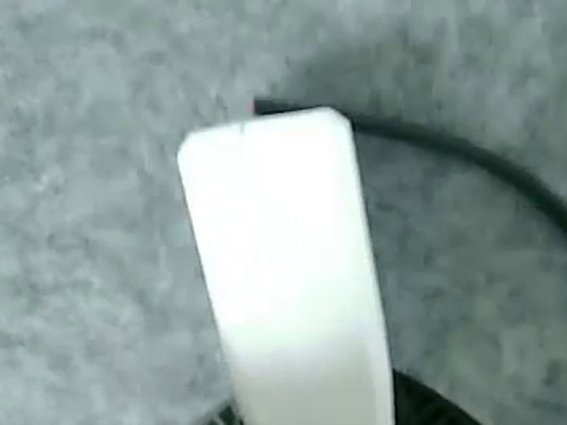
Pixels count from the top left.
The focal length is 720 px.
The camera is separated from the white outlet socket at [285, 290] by 9.1 centimeters.
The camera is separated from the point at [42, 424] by 14.3 centimeters.
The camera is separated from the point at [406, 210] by 13.4 centimeters.
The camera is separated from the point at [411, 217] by 13.5 centimeters.
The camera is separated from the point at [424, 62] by 12.8 centimeters.
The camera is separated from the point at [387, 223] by 13.5 centimeters.
